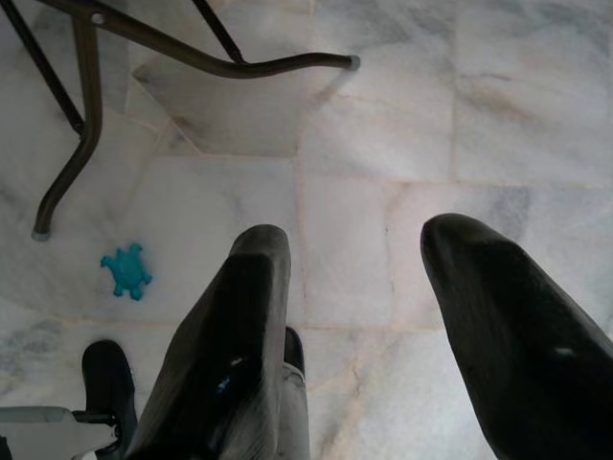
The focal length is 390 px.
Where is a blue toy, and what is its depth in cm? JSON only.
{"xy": [126, 267], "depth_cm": 64.1}
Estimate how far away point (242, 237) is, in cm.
9.1
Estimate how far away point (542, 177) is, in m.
0.69
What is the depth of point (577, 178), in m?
0.69
